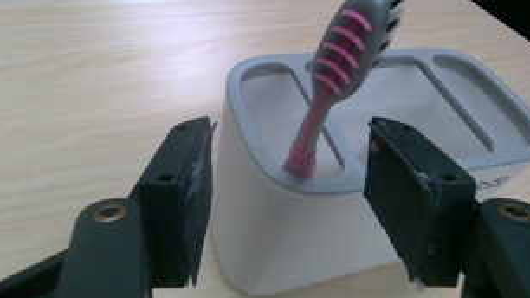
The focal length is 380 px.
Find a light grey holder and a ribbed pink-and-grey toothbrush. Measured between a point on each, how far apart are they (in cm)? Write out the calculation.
Light grey holder: pixel (298, 233), depth ≈ 15.1 cm
Ribbed pink-and-grey toothbrush: pixel (357, 35), depth ≈ 8.0 cm
Difference in the image plane ≈ 6.3 cm
Depth difference = 15.1 - 8.0 = 7.1 cm
Total distance = √(difference in the image plane² + depth difference²) = √(6.3² + 7.1²) = 9.5 cm
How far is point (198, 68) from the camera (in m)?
0.339
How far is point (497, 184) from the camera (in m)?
0.174
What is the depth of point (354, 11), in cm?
7.9
